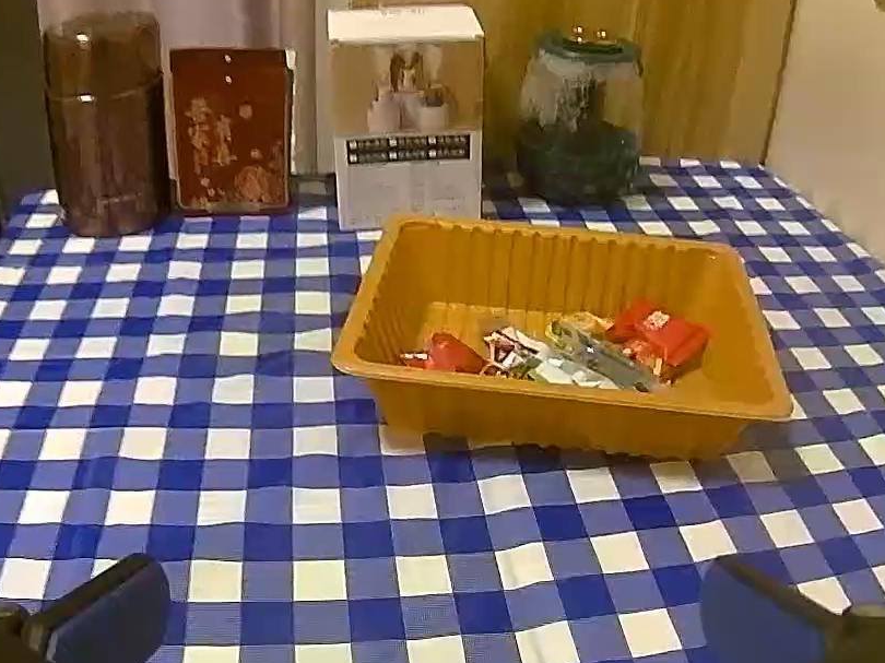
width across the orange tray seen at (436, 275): 10.8 inches.
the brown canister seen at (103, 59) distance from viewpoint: 24.9 inches.
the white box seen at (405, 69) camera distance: 26.2 inches.
